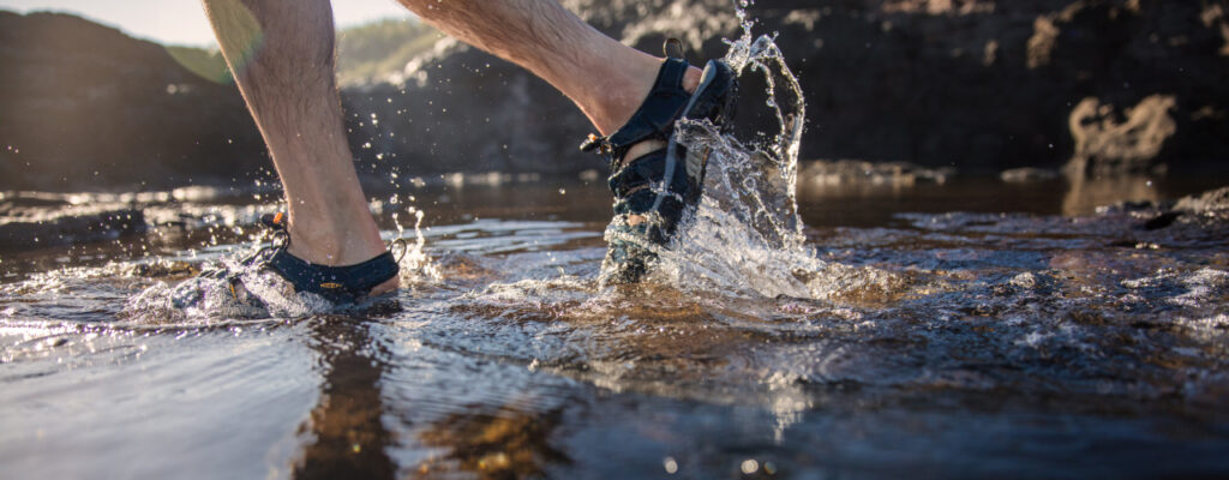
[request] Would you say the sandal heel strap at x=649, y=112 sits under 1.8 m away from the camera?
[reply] yes
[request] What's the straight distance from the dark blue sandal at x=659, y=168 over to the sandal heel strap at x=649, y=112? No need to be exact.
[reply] 0.06 m
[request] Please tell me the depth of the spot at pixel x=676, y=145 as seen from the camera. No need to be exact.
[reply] 0.96 m
